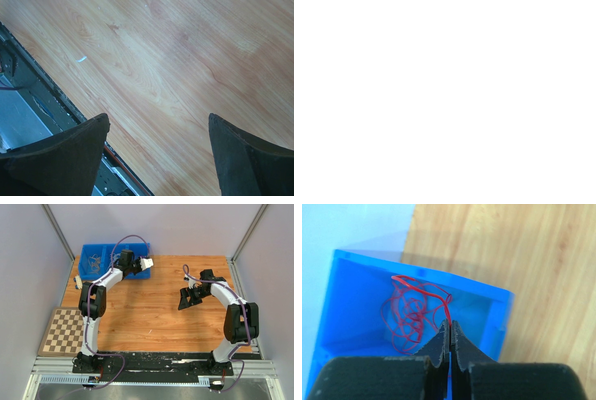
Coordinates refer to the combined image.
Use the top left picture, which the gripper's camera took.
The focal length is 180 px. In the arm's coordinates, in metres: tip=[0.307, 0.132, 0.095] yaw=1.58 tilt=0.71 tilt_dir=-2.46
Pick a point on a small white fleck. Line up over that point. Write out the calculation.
Small white fleck: at (81, 59)
Where the gripper would land: (191, 90)
Gap right in the image ≈ -0.209 m
Gap up in the image ≈ 0.028 m
Image right, in the arm's axes = (cos(yaw), sin(yaw)) = (cos(1.58), sin(1.58)) = (-0.009, 1.000)
Image up, in the arm's axes = (-sin(yaw), cos(yaw)) = (-1.000, -0.009)
Move = gap right × image right + gap up × image up = -0.209 × (-0.009, 1.000) + 0.028 × (-1.000, -0.009) = (-0.026, -0.209) m
New position = tip + move = (0.307, 0.132) + (-0.026, -0.209) = (0.281, -0.077) m
Distance to move = √((-0.026)² + (-0.209)²) = 0.211 m
Already lined up (within 0.02 m)? 0.211 ≥ 0.02, so no
